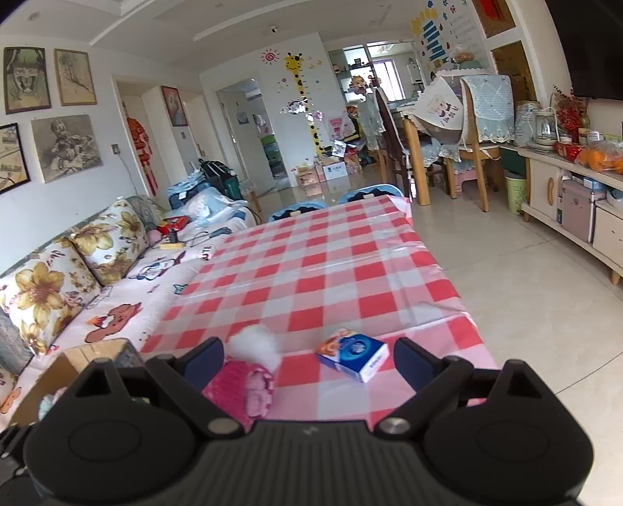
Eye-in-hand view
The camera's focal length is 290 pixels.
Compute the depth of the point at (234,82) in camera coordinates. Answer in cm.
About 311.0 centimeters.

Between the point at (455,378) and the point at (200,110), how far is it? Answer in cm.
Best guess: 384.7 centimeters.

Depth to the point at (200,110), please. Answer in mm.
I'd say 3013 millimeters.

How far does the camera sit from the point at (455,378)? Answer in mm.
The camera is 74 millimeters from the point at (455,378).

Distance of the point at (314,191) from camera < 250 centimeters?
No.

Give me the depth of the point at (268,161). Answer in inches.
It's roughly 163.4 inches from the lens.

